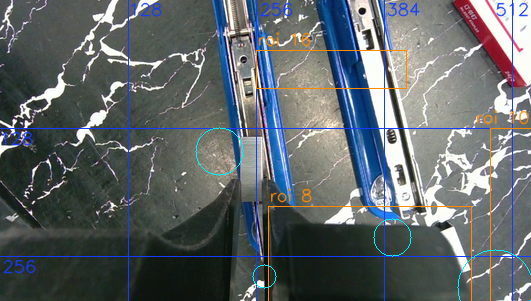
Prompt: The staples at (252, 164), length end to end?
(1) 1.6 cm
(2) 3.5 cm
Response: 2

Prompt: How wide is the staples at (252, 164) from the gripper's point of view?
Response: 1.2 cm

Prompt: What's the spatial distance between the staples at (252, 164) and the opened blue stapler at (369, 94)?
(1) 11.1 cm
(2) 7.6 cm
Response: 2

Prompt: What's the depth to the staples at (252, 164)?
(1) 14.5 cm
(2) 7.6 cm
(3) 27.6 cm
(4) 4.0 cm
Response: 1

